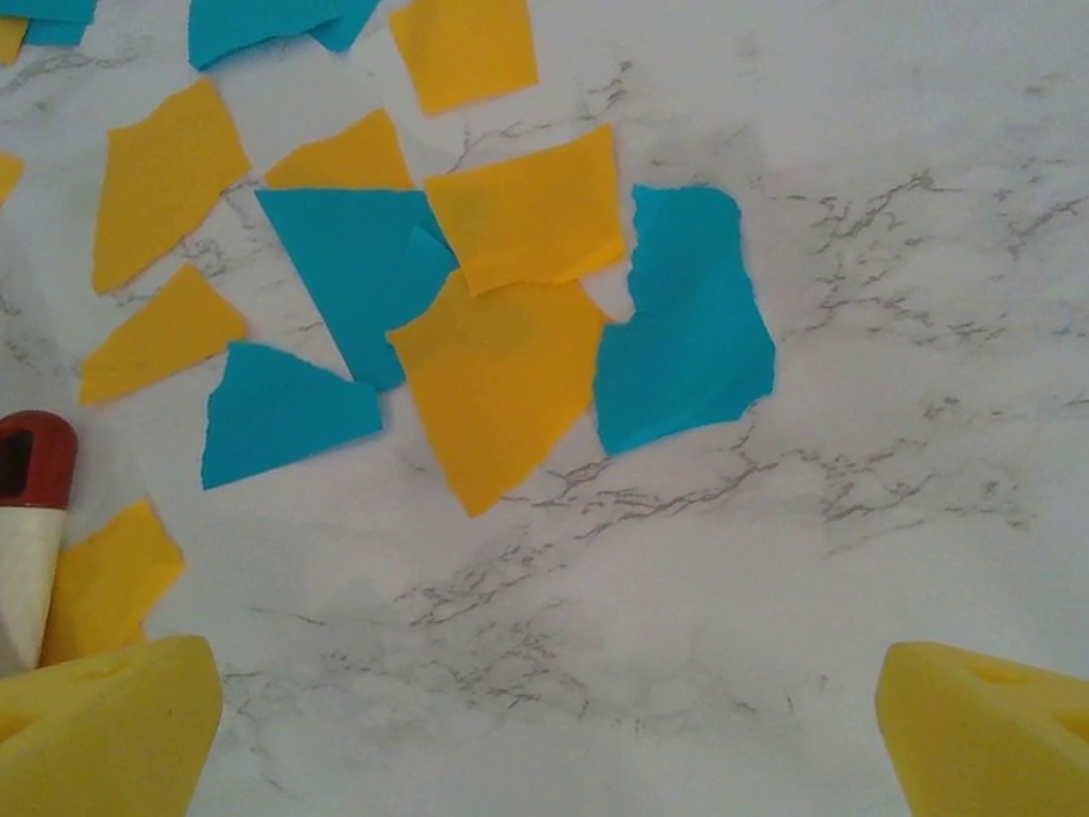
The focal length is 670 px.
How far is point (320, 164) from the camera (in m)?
0.23
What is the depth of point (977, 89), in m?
0.18
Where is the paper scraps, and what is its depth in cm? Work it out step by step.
Position in the image: (502, 365)
Edge pixels: (428, 437), (579, 286)
Span in pixels = sqrt((579 - 428)^2 + (437 - 286)^2) = 214 px
Physical span: about 6.2 cm
Depth = focal length * physical span / span in pixels = 670 * 6.2 / 214 = 19.4 cm
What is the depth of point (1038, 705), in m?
0.07
